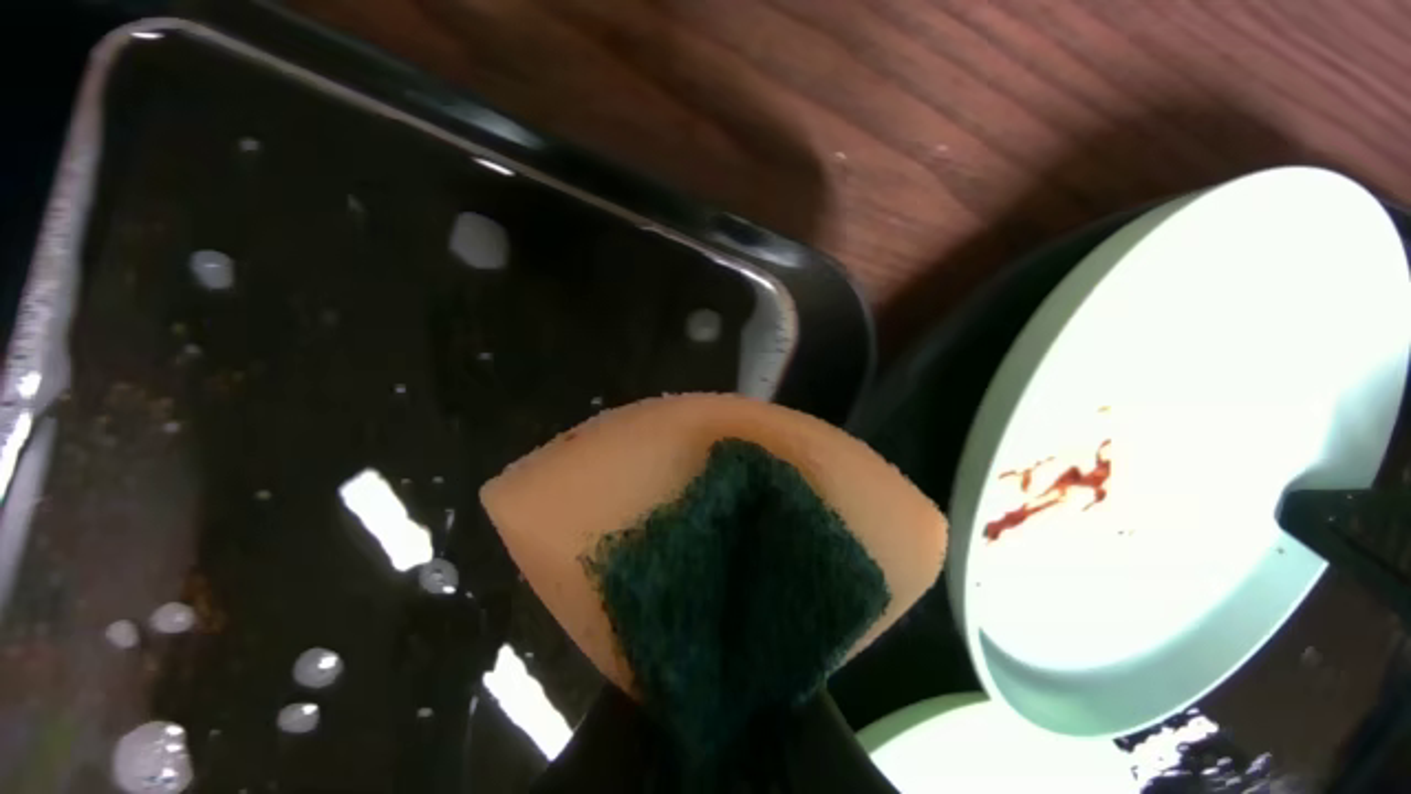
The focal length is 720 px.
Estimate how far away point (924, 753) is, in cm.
24.7
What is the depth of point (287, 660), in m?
0.20
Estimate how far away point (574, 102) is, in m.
0.18
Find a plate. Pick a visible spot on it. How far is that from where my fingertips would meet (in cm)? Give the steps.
Where the fingertips would meet: at (703, 652), depth ~ 9.5 cm
Plate: at (1198, 382), depth ~ 23.8 cm
Forward = object depth - fingertip depth = 23.8 - 9.5 = 14.3 cm
Right of the fingertips ~ 16.4 cm
Down from the fingertips ~ -3.9 cm
Distance = sqrt(forward**2 + right**2 + down**2) = sqrt(14.3**2 + 16.4**2 + (-3.9)**2) = 22.1 cm
